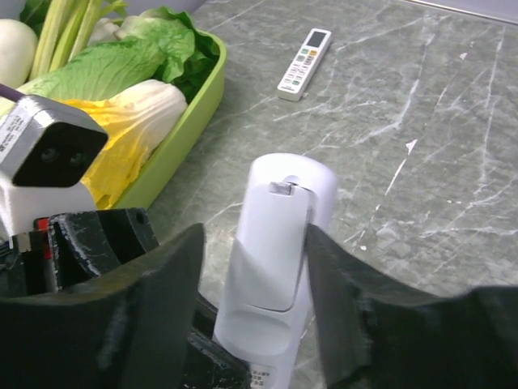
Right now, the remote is 39.0 centimetres from the gripper tips.
